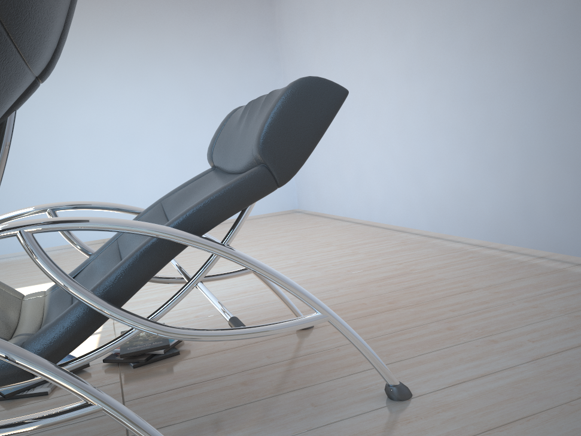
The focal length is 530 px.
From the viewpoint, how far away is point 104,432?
1.58 metres

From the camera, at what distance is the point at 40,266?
121 cm

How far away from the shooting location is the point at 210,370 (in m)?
1.95

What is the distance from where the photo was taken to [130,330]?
4.44 ft

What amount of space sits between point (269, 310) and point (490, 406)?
1317 millimetres

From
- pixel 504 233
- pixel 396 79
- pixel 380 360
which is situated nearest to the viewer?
pixel 380 360

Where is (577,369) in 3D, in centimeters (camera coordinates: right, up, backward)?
(88, -46, -162)

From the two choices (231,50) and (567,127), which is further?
(231,50)

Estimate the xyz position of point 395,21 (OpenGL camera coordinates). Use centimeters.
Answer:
(79, 149, -401)

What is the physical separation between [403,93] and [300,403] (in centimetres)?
299

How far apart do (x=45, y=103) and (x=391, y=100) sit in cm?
363

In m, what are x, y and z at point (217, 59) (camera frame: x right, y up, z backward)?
(-0.84, 1.83, -6.14)

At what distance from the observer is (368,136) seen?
4.65m

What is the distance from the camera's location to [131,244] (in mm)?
1761

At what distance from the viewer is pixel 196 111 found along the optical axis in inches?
240

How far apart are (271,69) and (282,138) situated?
5205 millimetres

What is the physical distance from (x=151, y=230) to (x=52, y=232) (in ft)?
16.1

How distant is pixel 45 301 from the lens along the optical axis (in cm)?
178

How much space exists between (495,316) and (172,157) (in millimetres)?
4596

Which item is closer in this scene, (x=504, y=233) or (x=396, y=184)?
(x=504, y=233)

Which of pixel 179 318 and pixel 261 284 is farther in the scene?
pixel 261 284

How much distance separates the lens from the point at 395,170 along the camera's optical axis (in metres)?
4.33

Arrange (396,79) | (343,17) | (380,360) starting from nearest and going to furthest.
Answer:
1. (380,360)
2. (396,79)
3. (343,17)
